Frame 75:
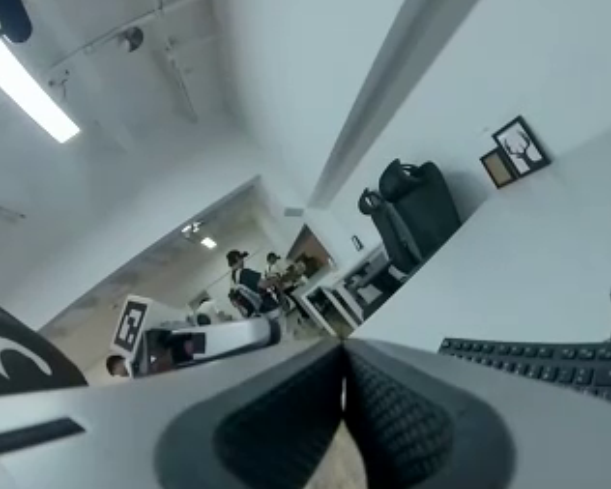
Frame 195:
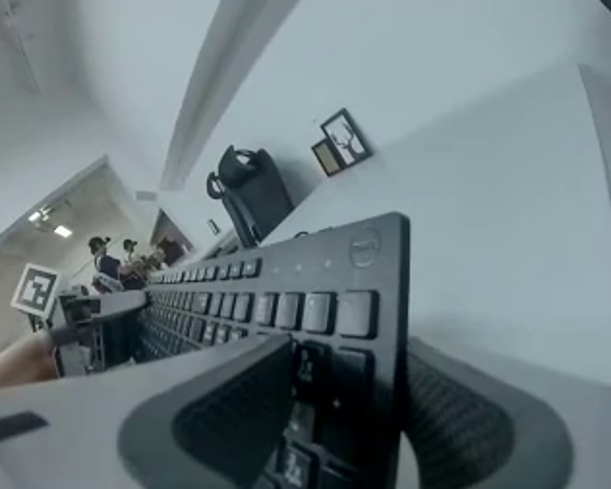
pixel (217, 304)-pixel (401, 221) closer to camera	pixel (401, 221)
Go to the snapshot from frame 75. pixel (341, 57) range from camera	1.1 meters
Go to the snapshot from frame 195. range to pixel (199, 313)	0.2 meters
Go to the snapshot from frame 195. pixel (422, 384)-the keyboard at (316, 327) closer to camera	pixel (422, 384)
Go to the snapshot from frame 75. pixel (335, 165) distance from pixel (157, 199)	1.9 meters
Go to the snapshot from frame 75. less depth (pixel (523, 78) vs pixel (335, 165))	pixel (523, 78)
